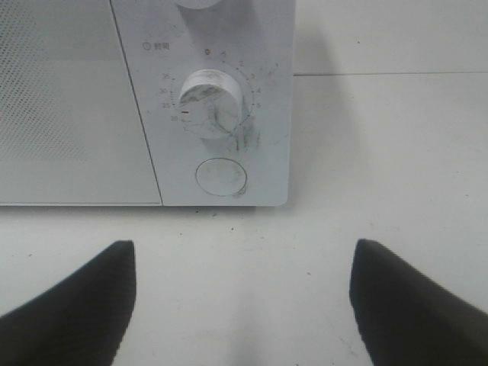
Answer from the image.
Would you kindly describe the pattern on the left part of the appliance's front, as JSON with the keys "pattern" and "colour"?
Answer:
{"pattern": "small dots", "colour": "grey"}
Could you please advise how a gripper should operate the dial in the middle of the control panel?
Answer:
Grip its sides and turn gently.
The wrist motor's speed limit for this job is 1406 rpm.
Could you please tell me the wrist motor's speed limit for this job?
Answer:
The wrist motor's speed limit is 1406 rpm.
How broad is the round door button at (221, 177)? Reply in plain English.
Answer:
Close to 3.6 cm.
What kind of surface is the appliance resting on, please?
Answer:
A plain, whitish flat surface.
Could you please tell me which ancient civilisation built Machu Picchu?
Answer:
The Inca civilisation.
